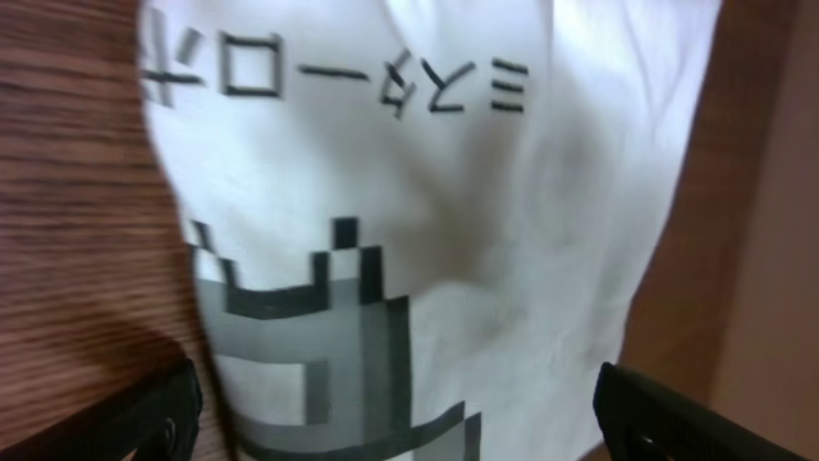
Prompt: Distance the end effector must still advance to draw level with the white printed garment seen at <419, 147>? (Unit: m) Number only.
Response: 0.026

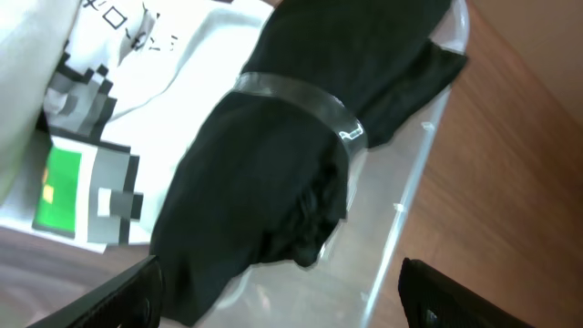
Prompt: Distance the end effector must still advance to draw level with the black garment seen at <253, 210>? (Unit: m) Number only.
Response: 0.035

